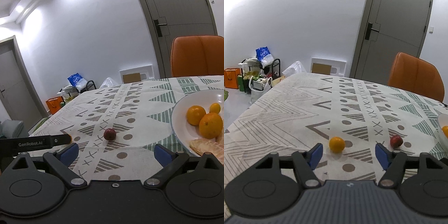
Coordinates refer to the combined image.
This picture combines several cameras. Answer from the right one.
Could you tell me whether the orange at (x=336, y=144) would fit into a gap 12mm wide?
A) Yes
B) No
B
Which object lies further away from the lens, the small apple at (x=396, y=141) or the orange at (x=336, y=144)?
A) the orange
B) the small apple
B
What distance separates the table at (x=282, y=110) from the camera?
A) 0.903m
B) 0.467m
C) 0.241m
C
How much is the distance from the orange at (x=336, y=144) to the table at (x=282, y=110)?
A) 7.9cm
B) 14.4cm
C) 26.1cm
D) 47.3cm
B
